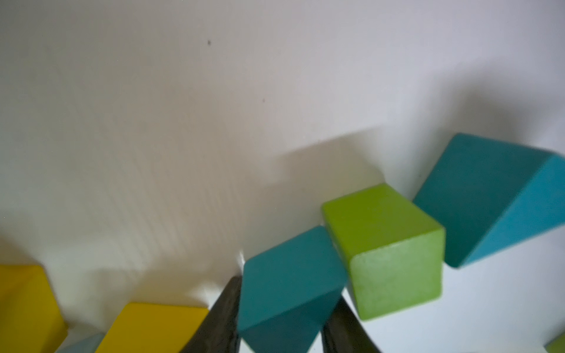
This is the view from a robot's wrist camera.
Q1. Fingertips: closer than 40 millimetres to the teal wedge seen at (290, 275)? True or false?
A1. True

